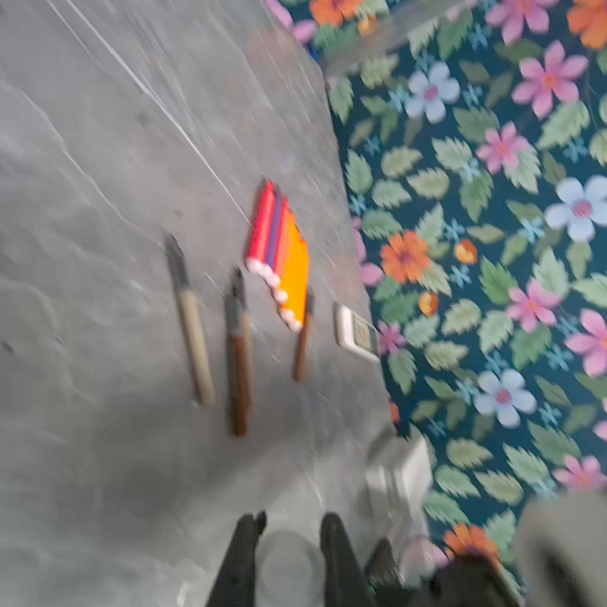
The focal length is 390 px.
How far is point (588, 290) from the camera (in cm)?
59.2
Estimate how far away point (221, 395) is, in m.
0.320
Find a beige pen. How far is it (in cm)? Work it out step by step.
Position in the image: (186, 295)
Endpoints: (174, 237), (208, 404)
Apparent span = √((208 − 174)² + (404 − 237)²) = 170 px
Physical span ≈ 12.6 cm
Distance = focal length × physical span ÷ apparent span = 390 × 12.6 ÷ 170 = 28.9 cm
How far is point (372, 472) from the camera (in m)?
0.541
